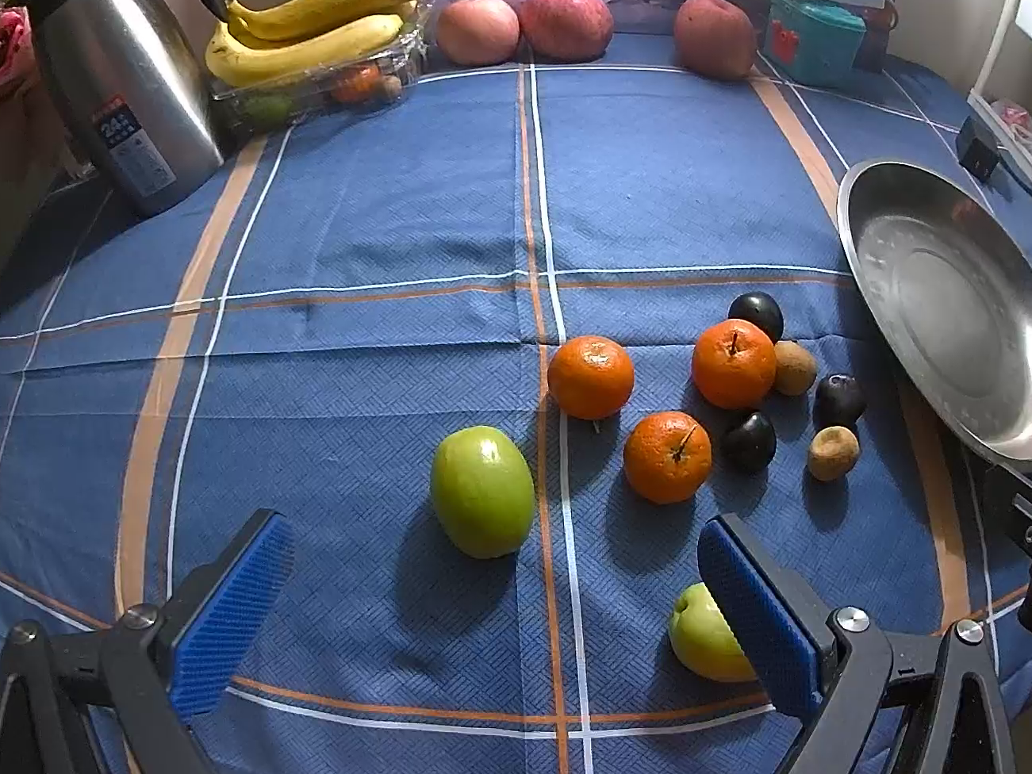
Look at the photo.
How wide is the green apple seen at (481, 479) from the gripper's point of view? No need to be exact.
My estimate is 4 centimeters.
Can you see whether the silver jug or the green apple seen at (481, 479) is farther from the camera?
The silver jug, I'd say.
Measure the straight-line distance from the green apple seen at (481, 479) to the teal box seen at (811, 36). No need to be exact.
46 centimeters or so.
